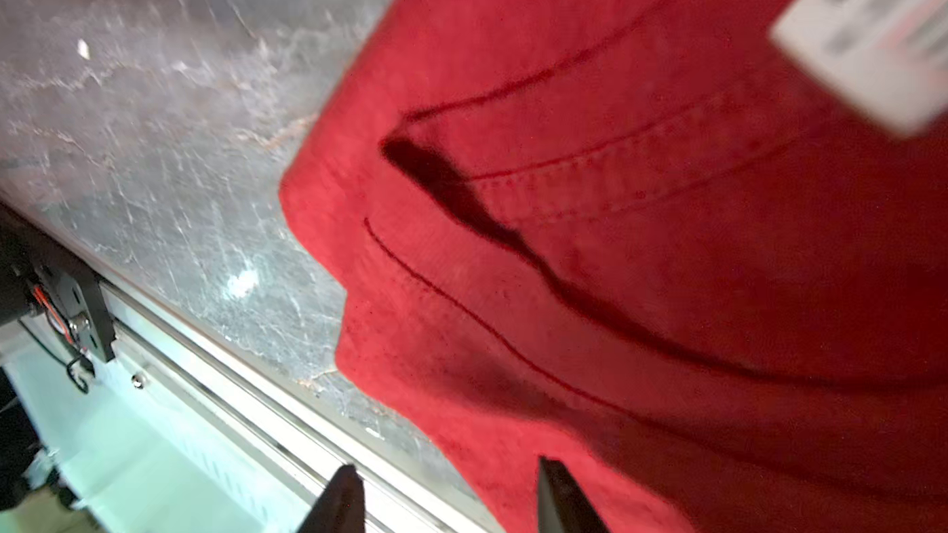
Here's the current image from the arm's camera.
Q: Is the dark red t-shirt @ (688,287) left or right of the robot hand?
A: right
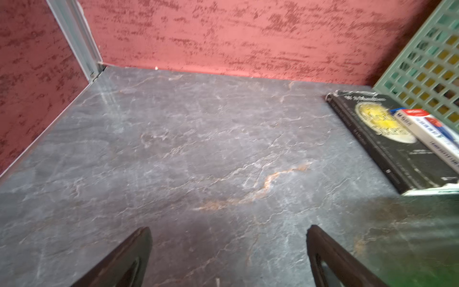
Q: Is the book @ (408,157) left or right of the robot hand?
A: right
